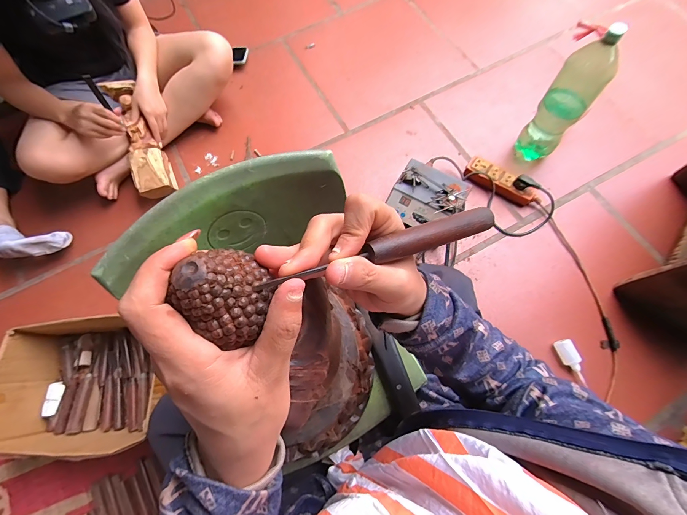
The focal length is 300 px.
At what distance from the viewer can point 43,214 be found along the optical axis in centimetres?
88.5

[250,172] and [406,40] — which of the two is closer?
[250,172]

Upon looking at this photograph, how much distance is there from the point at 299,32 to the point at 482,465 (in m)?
1.317

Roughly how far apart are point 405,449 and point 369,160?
755mm

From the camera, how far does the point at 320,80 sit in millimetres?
1008

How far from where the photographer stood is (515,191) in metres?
0.802

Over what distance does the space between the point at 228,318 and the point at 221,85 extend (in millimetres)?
916

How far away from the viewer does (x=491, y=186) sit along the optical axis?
0.817 metres

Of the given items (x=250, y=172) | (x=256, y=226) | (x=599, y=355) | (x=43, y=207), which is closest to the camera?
(x=250, y=172)

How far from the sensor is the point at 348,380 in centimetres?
35.8

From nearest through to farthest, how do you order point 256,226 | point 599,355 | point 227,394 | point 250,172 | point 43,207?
1. point 227,394
2. point 250,172
3. point 256,226
4. point 599,355
5. point 43,207

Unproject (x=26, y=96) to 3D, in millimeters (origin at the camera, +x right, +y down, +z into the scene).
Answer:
(-816, -413, 775)

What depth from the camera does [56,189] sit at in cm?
92.6

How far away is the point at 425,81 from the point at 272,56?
0.528 m

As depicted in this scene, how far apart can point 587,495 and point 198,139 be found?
1.103 metres

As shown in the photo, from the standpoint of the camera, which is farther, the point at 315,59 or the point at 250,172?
the point at 315,59

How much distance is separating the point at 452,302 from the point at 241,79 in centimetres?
105.0

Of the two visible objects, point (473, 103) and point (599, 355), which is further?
point (473, 103)

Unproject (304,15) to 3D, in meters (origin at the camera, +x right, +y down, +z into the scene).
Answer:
(-0.142, -0.879, 1.094)

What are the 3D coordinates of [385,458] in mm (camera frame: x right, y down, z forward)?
(47, 224, 336)

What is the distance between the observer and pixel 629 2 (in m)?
0.962

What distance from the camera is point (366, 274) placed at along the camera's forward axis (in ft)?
0.596

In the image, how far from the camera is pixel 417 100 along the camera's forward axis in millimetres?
925
